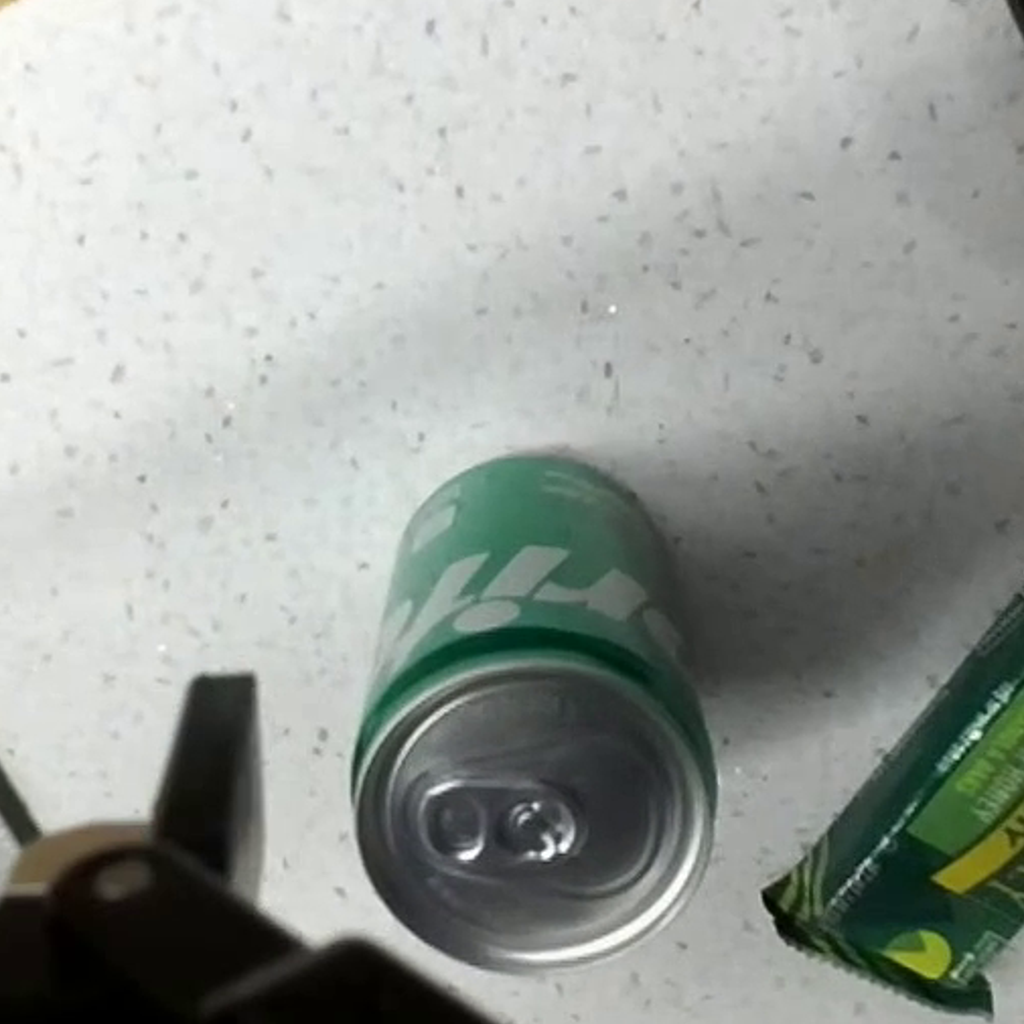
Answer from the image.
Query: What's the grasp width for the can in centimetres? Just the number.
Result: 5
